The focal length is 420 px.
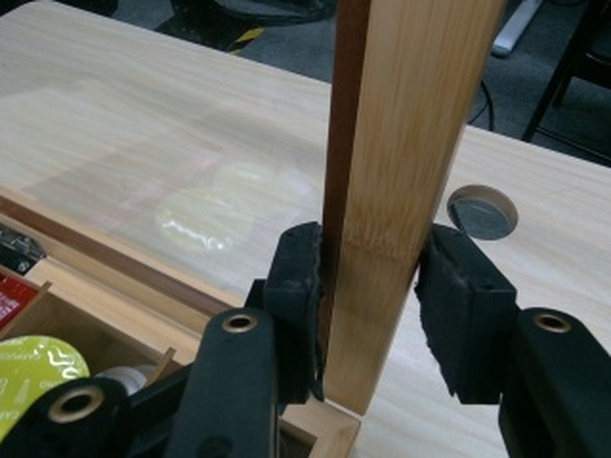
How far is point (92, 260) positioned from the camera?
185 mm

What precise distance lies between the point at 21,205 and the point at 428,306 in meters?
0.195

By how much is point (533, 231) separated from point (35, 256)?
0.970 feet

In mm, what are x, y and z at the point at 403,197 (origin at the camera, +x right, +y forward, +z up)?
(17, 72, 6)

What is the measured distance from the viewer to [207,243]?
0.952 feet

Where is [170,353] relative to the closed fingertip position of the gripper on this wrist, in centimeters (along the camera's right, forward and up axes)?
(-7.0, 5.9, -4.4)

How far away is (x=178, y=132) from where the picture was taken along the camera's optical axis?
357 millimetres

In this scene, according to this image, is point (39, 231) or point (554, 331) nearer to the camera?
point (554, 331)

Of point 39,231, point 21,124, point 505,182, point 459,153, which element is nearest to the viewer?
point 39,231

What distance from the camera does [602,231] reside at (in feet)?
0.899

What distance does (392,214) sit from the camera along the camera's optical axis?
75 mm

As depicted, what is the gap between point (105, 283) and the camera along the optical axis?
18.9 centimetres

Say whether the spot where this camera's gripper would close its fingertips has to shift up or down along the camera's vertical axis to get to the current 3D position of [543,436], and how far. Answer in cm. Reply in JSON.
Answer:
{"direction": "down", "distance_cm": 2.5}

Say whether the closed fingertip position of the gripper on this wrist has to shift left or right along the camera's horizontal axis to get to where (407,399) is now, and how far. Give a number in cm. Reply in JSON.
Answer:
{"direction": "right", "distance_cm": 4.0}

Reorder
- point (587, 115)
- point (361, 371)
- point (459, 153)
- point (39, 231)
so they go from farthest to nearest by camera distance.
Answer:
point (587, 115), point (459, 153), point (39, 231), point (361, 371)

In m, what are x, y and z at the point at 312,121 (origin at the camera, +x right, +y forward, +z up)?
(0.006, 0.355, 0.092)

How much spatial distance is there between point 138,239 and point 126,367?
0.107m

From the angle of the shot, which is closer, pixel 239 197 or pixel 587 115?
pixel 239 197

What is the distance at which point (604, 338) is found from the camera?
0.233m

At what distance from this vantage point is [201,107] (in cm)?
37.3

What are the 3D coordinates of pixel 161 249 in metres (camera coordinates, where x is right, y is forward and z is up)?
(-0.098, 0.290, -0.014)

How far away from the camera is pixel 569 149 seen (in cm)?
115.2

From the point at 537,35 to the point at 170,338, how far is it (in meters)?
1.789

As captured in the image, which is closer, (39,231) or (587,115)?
(39,231)

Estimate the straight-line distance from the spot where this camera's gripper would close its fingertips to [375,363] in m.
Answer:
0.031

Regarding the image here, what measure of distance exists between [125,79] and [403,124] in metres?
0.407

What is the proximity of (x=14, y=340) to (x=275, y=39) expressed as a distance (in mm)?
1557
